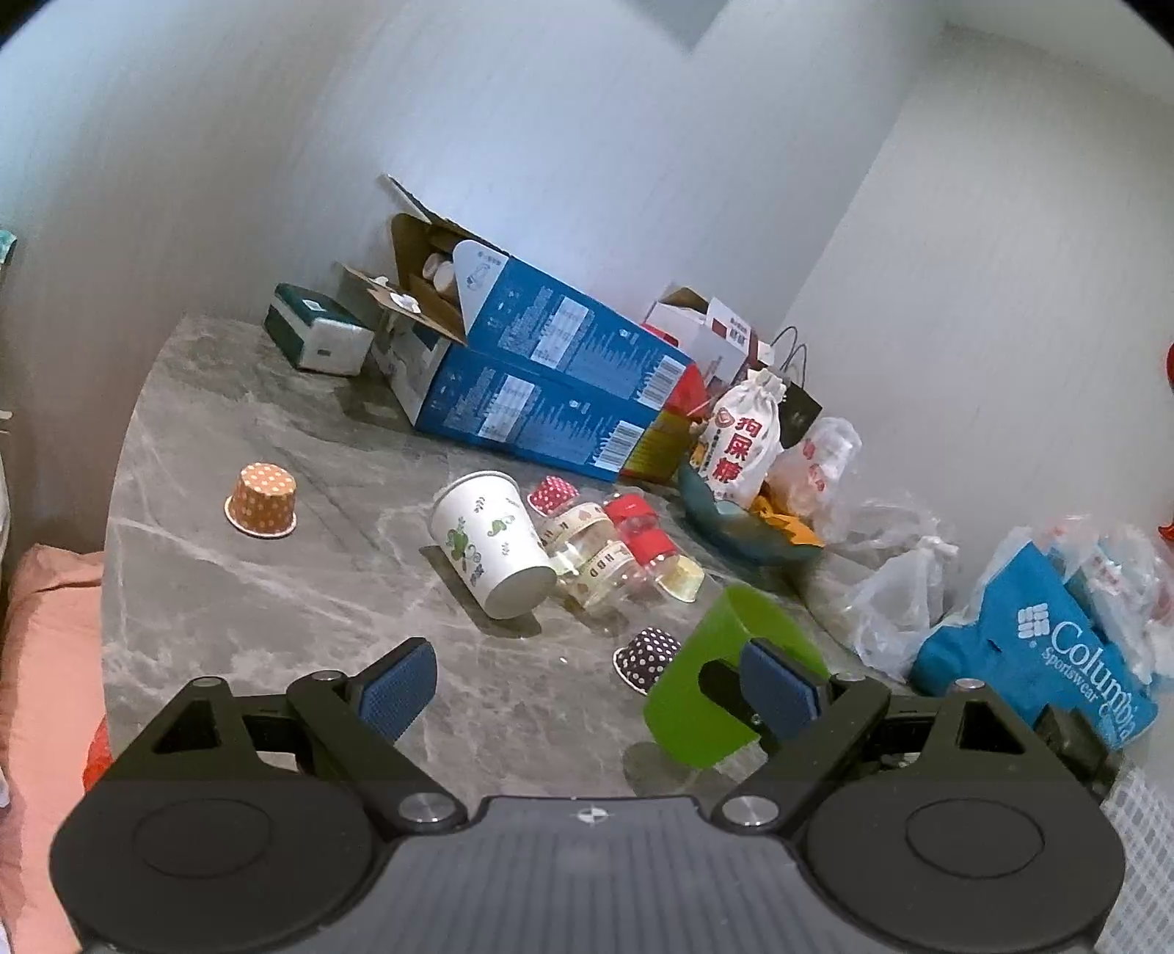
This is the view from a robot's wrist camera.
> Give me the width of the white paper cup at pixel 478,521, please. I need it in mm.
58
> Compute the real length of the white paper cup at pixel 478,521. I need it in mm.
96
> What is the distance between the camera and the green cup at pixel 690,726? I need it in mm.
257
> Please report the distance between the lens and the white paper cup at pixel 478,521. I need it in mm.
336
